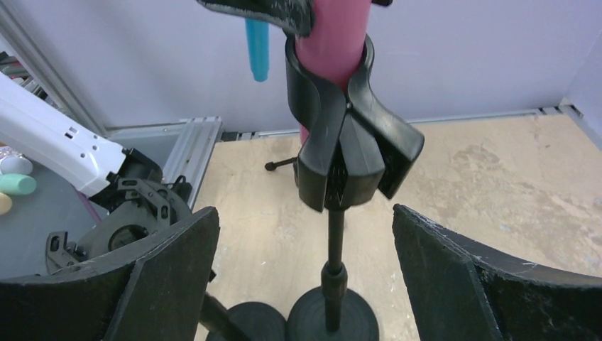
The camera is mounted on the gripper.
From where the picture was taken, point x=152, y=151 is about 67.0 cm away.
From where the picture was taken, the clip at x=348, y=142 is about 12.5 cm away.
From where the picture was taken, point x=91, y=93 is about 67.4 cm away.
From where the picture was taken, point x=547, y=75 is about 60.0 cm away.
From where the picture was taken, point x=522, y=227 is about 43.7 cm away.
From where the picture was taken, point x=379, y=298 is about 39.8 cm away.
